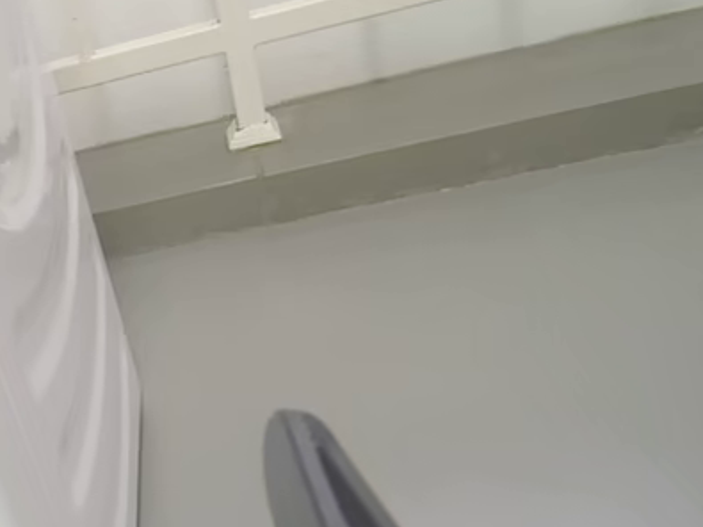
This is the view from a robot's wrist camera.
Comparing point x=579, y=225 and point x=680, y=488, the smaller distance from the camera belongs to point x=680, y=488.
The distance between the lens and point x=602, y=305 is 38.3 inches.
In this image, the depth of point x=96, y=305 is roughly 28.8 inches.
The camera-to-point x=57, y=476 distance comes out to 19.4 inches.
